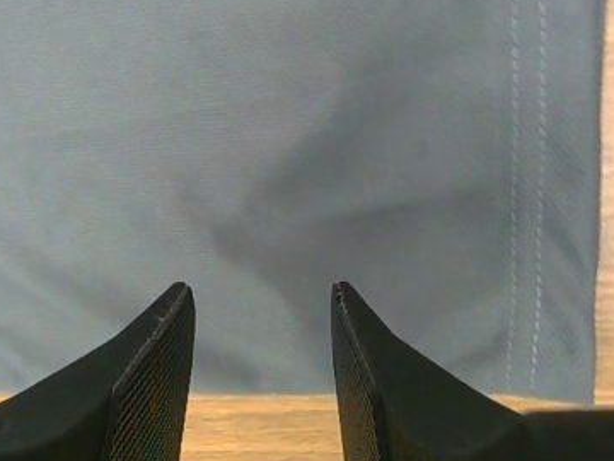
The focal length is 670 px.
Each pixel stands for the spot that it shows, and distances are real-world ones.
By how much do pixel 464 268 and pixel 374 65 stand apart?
6.0cm

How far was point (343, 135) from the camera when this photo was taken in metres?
0.179

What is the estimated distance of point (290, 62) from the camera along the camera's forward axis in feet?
0.574

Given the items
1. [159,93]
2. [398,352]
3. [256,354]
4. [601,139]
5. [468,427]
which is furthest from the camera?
[256,354]

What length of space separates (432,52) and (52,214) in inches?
4.97

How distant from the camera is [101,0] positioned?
0.181 metres

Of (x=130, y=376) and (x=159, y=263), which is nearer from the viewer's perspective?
(x=130, y=376)

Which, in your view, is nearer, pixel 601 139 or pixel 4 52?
pixel 601 139

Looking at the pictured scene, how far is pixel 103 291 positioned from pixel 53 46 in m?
0.077

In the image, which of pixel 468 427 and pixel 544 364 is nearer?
pixel 468 427

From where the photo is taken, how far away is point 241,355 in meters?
0.211

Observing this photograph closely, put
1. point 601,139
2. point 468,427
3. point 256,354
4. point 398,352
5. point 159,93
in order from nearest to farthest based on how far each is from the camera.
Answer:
point 468,427 → point 398,352 → point 601,139 → point 159,93 → point 256,354

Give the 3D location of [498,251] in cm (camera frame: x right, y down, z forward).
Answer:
(5.1, 0.6, 17.9)

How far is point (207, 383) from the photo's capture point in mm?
217

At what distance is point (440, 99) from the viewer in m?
0.170

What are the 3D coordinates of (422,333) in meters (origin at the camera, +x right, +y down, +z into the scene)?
(0.033, 0.029, 0.193)

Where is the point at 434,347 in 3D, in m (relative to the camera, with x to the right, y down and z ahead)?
(0.036, 0.033, 0.194)

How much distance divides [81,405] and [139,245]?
12.7 centimetres

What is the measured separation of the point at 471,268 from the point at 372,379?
9.9 cm

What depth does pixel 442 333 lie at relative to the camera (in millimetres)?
192

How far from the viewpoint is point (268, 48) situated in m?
0.175

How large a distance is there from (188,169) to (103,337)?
0.069 meters

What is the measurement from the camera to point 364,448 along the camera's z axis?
0.086 m
